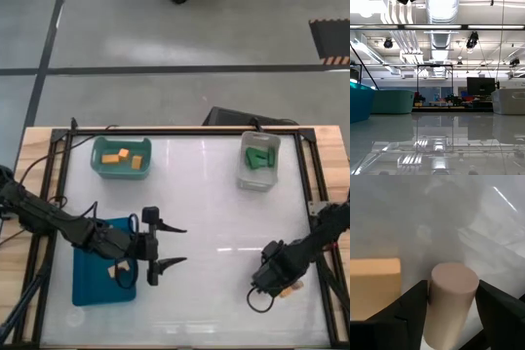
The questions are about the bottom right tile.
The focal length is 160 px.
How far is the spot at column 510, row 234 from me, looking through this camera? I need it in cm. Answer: 11.0 cm.
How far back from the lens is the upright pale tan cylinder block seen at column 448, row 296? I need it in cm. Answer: 8.9 cm.
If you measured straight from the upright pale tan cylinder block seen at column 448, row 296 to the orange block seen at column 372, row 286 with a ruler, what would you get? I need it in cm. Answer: 4.6 cm.
